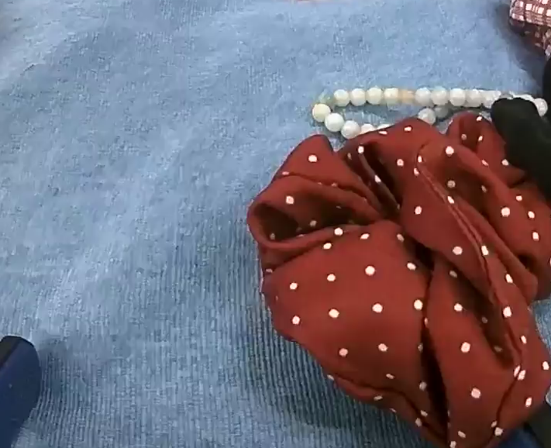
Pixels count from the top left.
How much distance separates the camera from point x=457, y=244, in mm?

approx. 84 millimetres

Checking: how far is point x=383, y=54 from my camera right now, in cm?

approx. 16.1 centimetres

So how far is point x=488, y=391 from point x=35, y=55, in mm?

approx. 174 millimetres

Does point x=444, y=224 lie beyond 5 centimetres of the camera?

yes

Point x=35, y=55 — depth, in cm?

approx. 15.2 centimetres

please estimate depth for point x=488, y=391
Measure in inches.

approx. 2.9 inches

